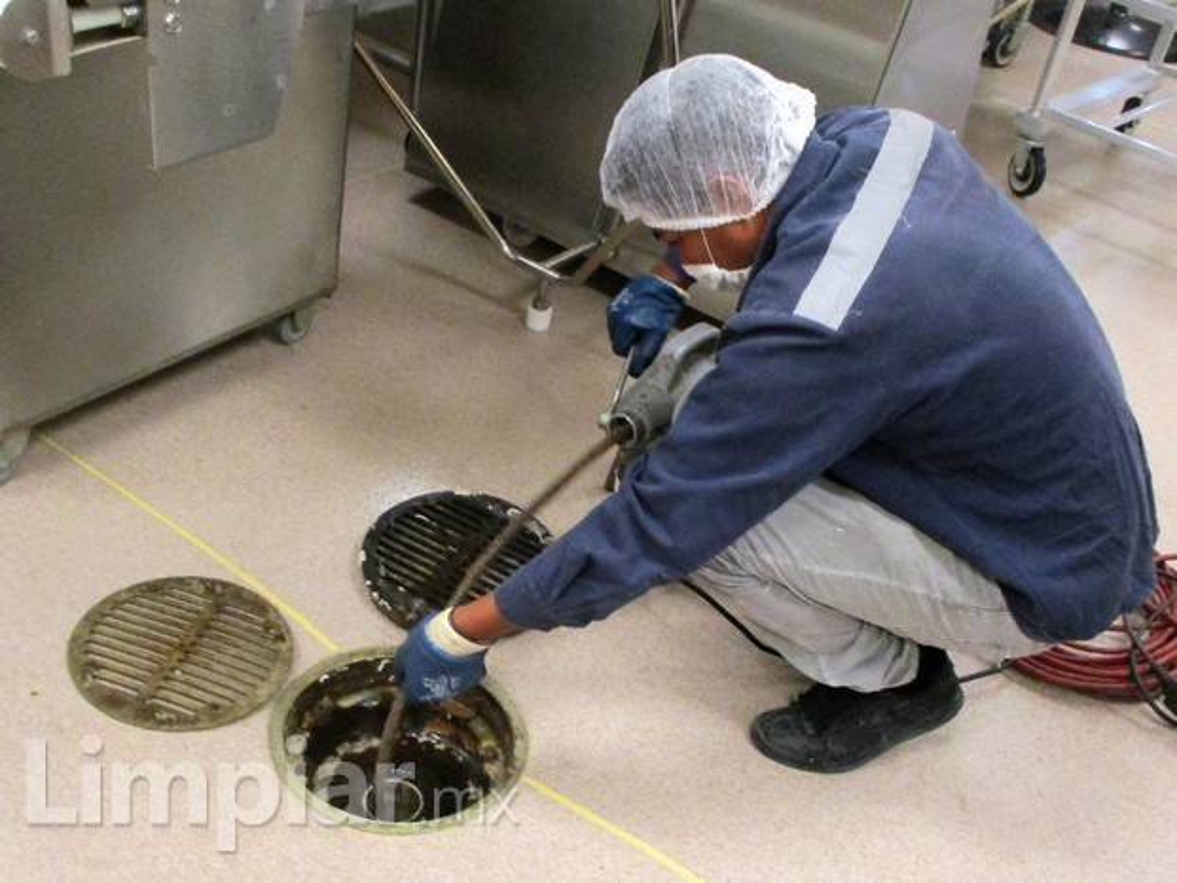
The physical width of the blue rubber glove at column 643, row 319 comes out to 9 cm.
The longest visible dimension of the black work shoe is 28 cm.
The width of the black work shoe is 10 cm.
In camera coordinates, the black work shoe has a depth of 255 cm.
